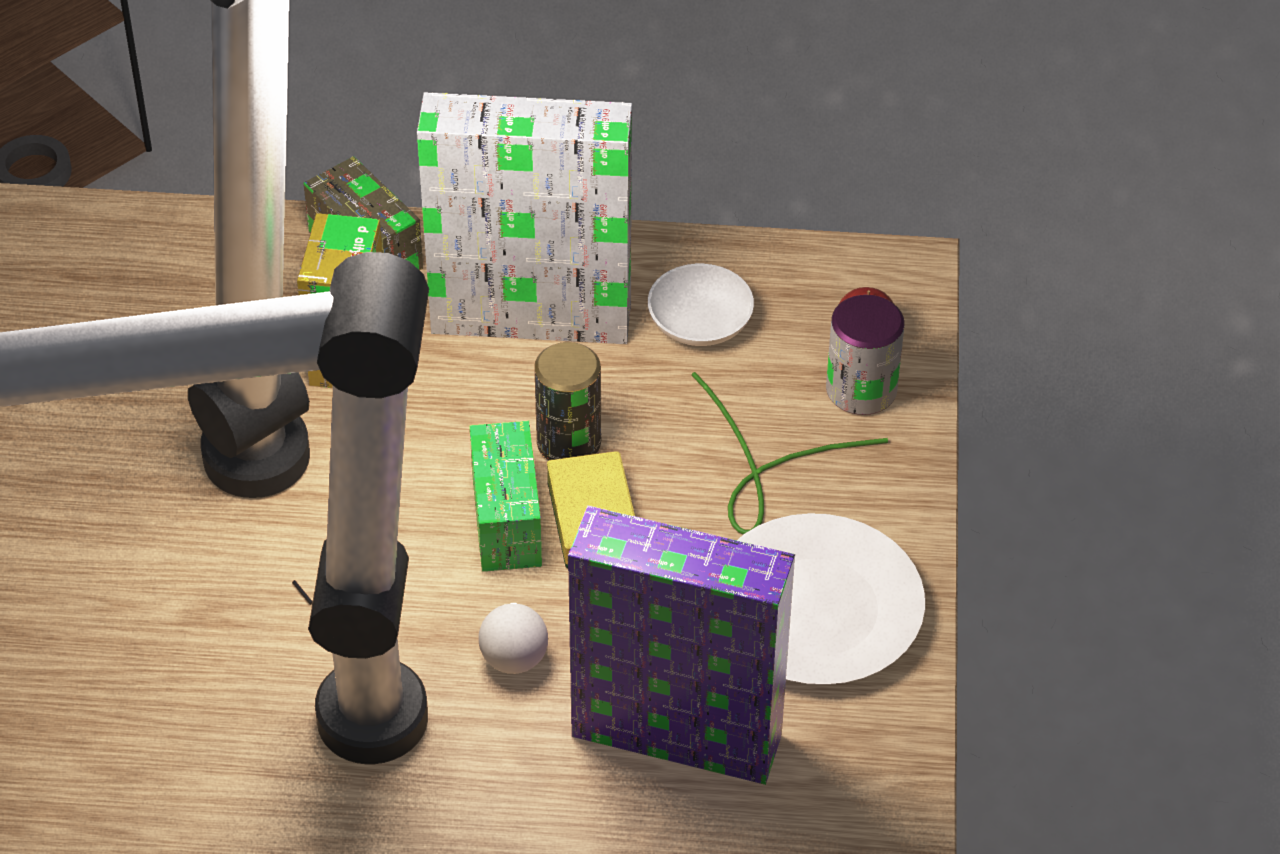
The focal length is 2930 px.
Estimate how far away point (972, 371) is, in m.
4.102
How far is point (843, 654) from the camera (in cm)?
282.1
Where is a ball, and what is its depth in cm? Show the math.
Position in the image: (513, 638)
Opposite edges: (478, 639), (547, 639)
Apparent size = 547 - 478 = 69 px
Physical size ≈ 6.5 cm
Depth = focal length · physical size / apparent size = 2930 · 6.5 / 69 = 276.0 cm
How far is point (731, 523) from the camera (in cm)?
292.7
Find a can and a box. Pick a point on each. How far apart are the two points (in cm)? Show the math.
Can: pixel (864, 354), depth ≈ 295.2 cm
Box: pixel (678, 643), depth ≈ 260.2 cm
Gap across the image ≈ 32.7 cm
Depth gap = 295.2 - 260.2 = 35.0 cm
Total distance = √(gap across the image² + depth gap²) = √(32.7² + 35.0²) = 47.9 cm
